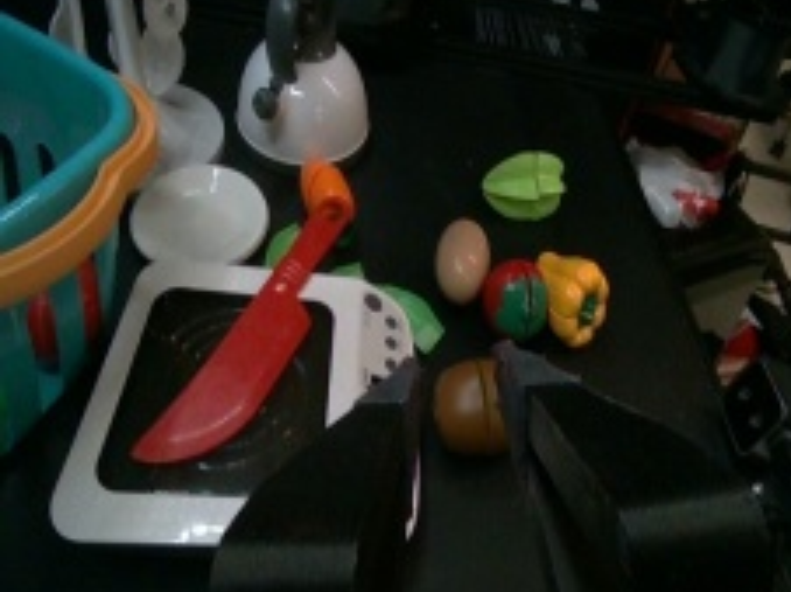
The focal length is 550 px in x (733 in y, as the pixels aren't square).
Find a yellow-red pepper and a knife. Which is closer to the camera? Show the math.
Yellow-red pepper: pixel (575, 288), depth ≈ 44.1 cm
Knife: pixel (225, 394), depth ≈ 32.0 cm
Compare the depths: 32.0 < 44.1
Closer: knife
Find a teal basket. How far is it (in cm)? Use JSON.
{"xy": [64, 127], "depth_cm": 33.6}
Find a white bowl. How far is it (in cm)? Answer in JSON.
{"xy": [197, 215], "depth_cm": 44.9}
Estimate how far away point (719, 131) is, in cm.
123.2
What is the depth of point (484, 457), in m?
0.38
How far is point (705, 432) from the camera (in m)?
0.44
